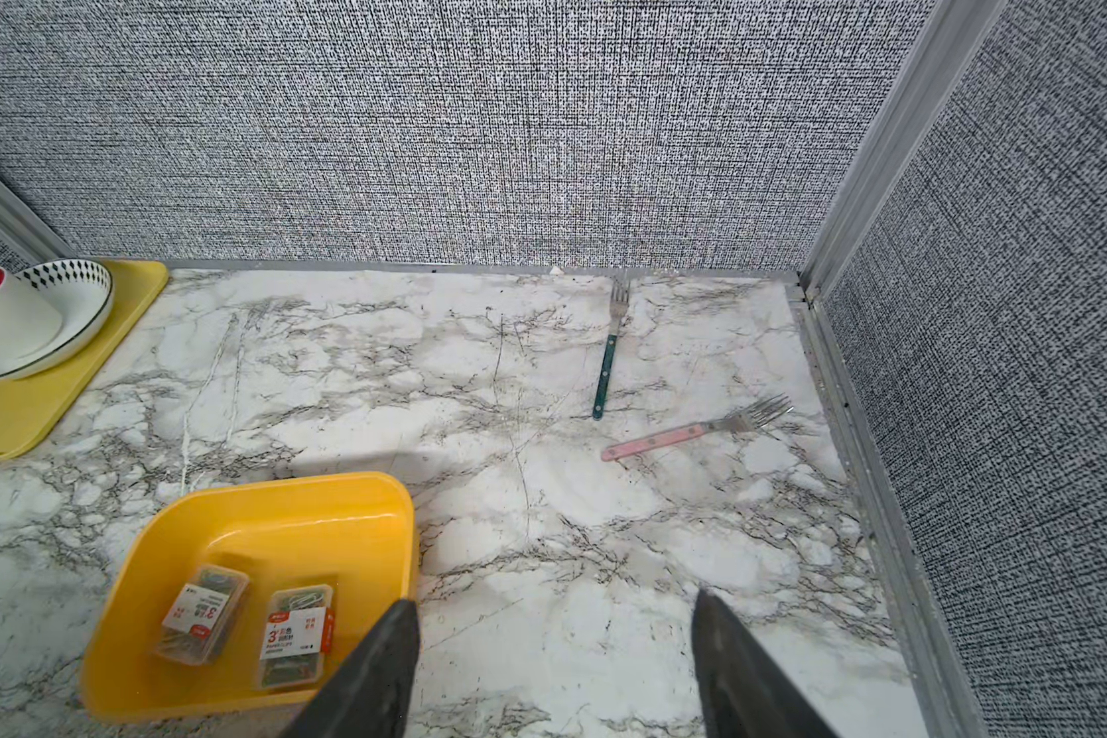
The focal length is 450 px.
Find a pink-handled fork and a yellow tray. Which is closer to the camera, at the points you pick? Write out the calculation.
Pink-handled fork: pixel (765, 410), depth ≈ 52.3 cm
Yellow tray: pixel (322, 529), depth ≈ 45.2 cm
Depths: 45.2 < 52.3
Closer to the camera: yellow tray
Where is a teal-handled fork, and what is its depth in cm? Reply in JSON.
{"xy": [619, 303], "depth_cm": 62.8}
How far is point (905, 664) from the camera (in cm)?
37.9
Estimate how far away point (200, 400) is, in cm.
55.7
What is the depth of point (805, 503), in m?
0.459
